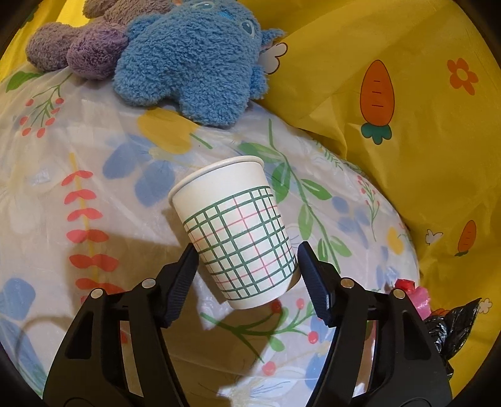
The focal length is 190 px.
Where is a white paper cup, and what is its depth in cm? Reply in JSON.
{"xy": [235, 229], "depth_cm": 9.2}
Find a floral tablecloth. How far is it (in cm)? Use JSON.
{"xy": [94, 175], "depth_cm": 11.2}
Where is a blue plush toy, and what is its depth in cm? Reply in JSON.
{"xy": [194, 63], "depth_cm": 15.3}
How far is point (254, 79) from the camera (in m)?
0.207
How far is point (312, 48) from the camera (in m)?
0.172
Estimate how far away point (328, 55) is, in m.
0.167
